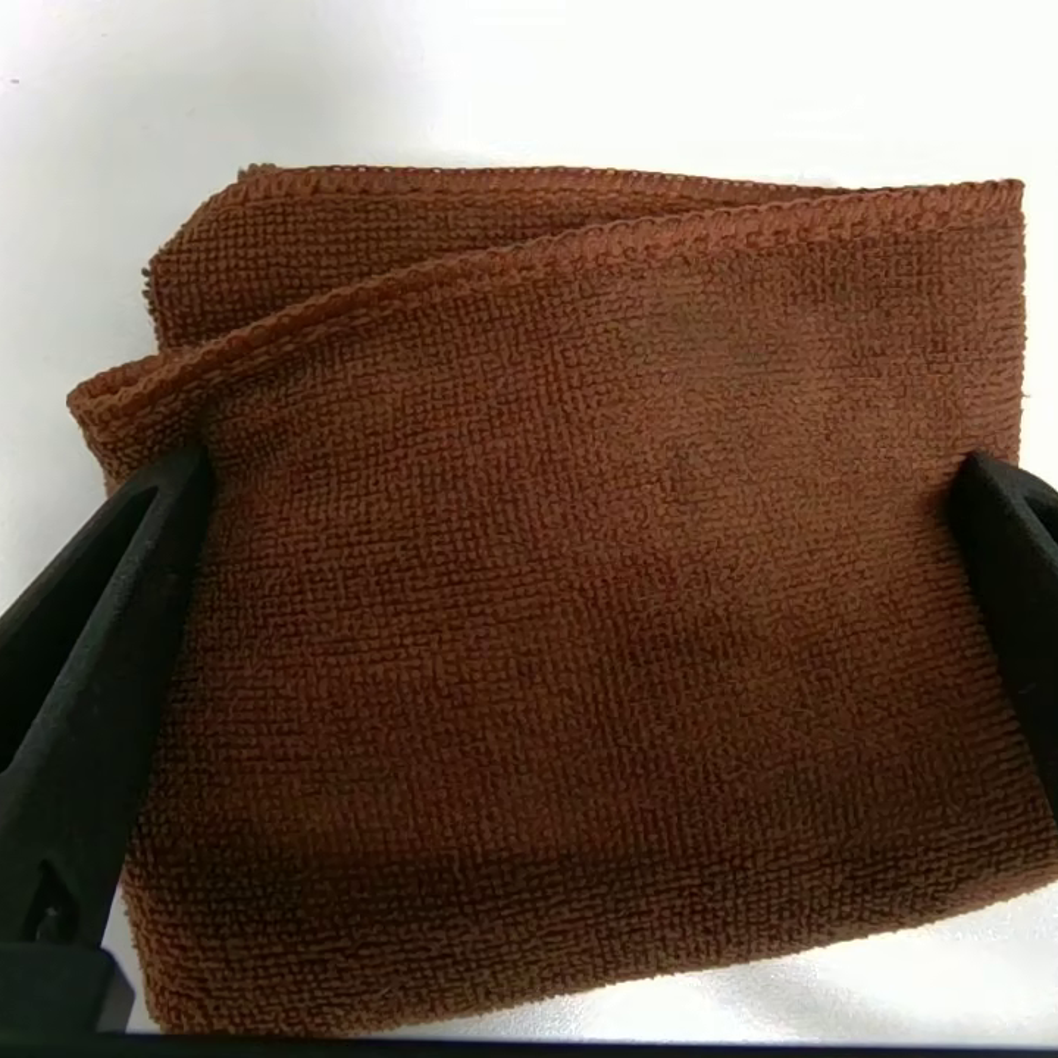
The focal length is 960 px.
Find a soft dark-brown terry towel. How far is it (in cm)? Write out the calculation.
Pixel: (589, 744)
Opposite edges: (537, 170), (590, 986)
Apparent size = sqrt((590 - 537)^2 + (986 - 170)^2) = 818 px
Real size ≈ 9.2 cm
Distance from the camera = focal length * real size / apparent size = 960 * 9.2 / 818 = 10.8 cm
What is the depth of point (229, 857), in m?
0.10
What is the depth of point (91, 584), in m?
0.09
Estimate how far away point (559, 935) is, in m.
0.10
